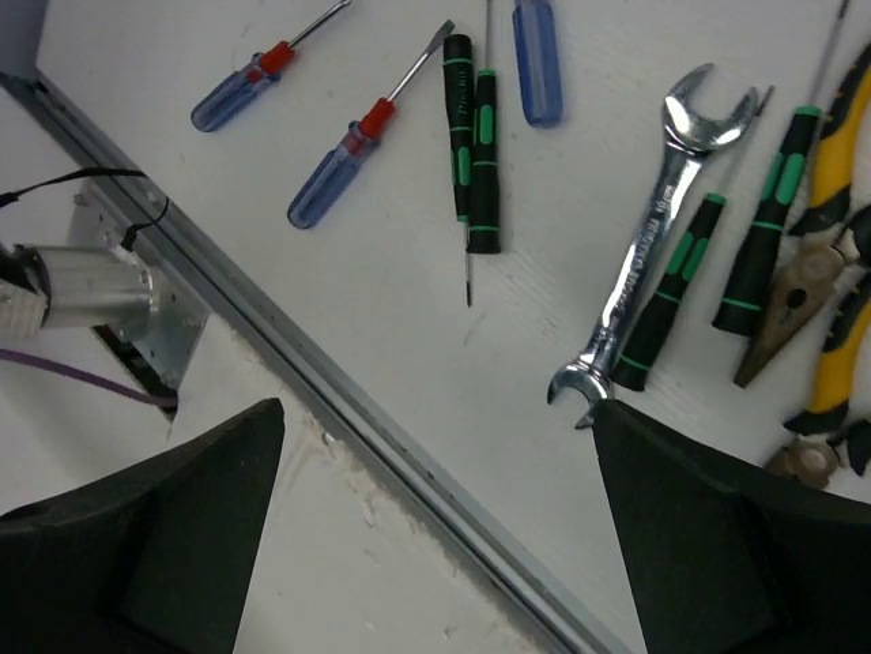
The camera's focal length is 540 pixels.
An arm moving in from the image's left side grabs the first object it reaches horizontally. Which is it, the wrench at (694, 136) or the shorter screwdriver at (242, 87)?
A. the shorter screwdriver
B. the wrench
A
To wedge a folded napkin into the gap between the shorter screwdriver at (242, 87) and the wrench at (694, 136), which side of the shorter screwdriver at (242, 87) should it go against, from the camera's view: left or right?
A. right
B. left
A
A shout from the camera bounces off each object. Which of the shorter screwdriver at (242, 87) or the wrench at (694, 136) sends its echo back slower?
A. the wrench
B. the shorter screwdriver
B
